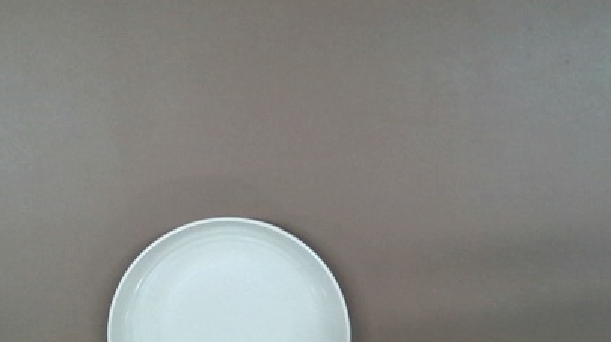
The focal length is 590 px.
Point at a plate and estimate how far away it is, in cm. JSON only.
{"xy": [228, 330], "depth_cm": 49.6}
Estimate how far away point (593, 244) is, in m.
0.493
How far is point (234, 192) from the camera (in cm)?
48.8
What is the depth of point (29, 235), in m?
0.492
